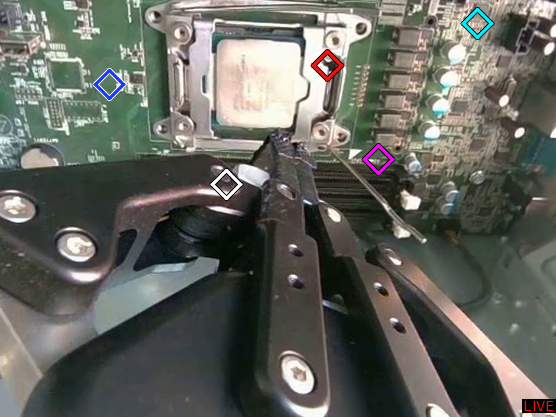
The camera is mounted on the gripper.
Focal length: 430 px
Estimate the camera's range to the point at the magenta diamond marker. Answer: about 24 centimetres
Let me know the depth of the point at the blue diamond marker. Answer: about 20 centimetres
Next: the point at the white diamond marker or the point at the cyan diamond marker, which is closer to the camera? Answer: the point at the white diamond marker
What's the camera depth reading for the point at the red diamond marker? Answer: about 20 centimetres
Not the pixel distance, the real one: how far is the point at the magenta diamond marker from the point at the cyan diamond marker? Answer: about 8 centimetres
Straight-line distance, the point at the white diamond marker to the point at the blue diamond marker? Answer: about 13 centimetres
